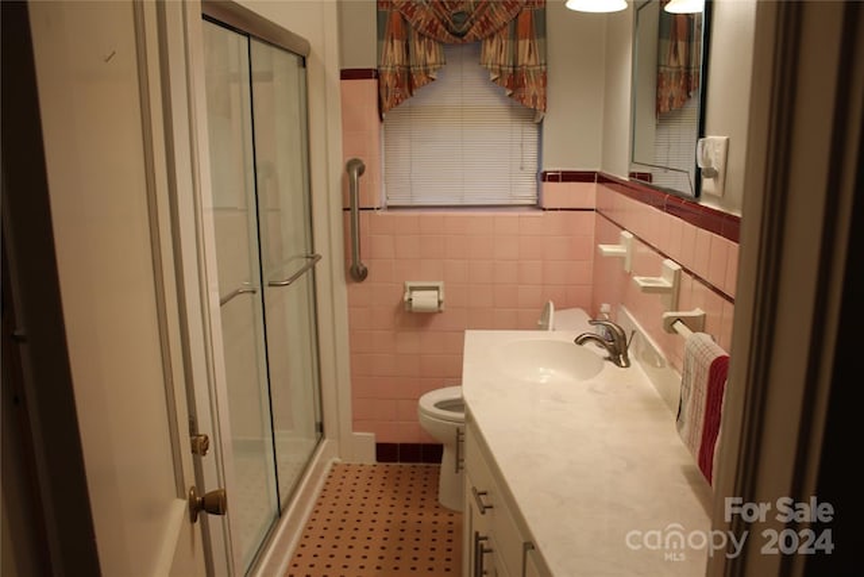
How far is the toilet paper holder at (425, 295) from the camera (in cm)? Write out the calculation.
Opposite edges: (402, 297), (444, 297)
True size ≈ 18.3 cm
Size in pixels = 444 - 402 = 42 px
Focal length ≈ 710 px
Distance from the camera = focal length · true size / size in pixels = 710 · 18.3 / 42 = 309.4 cm
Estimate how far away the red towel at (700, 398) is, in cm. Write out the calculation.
Opposite edges: (710, 337), (697, 466)
True size ≈ 25.9 cm
Size in pixels = √((710 - 697)² + (466 - 337)²) = 130 px
Distance from the camera = focal length · true size / size in pixels = 710 · 25.9 / 130 = 141.5 cm
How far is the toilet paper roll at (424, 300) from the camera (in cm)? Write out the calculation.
Opposite edges: (409, 301), (438, 301)
True size ≈ 12.6 cm
Size in pixels = 438 - 409 = 29 px
Distance from the camera = focal length · true size / size in pixels = 710 · 12.6 / 29 = 308.5 cm
